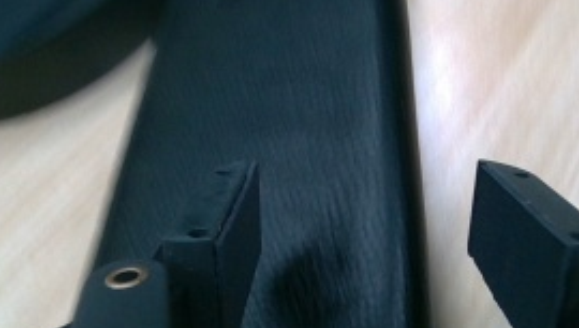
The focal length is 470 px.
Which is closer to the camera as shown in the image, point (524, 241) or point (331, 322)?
point (524, 241)

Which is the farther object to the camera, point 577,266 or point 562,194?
point 562,194

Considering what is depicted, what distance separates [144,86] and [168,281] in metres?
0.118

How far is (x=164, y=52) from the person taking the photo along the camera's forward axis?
17.7cm

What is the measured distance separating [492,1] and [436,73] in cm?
4.2

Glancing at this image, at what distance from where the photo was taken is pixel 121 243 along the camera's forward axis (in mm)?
122

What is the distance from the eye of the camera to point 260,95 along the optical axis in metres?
0.153

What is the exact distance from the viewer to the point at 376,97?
0.458 ft

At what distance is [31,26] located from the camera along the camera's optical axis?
0.243 meters

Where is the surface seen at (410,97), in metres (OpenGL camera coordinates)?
(0.038, 0.021, -0.143)

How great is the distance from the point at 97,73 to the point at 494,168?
167 mm

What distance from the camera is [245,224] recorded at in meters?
0.088

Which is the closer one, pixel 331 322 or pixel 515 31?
pixel 331 322

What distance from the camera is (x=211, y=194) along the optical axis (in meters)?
0.087

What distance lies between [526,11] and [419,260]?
111 millimetres

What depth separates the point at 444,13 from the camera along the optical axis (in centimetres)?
17.5

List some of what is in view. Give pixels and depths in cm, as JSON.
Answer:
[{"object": "black wallet", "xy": [297, 127], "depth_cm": 14.2}]

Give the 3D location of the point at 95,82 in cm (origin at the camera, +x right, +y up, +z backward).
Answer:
(-8.1, 3.4, -20.2)
